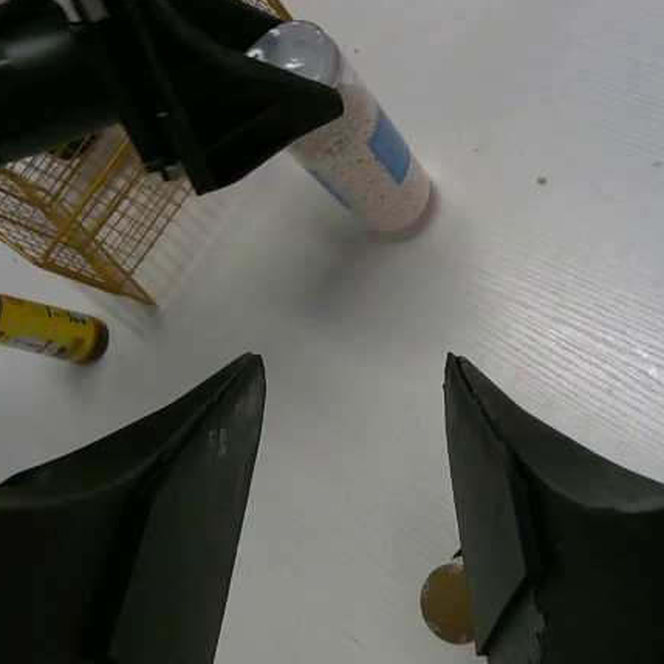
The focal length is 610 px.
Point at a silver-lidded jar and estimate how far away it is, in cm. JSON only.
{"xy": [359, 157], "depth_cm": 35.3}
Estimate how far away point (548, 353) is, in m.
0.385
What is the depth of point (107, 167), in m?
0.421
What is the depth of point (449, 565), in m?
0.232
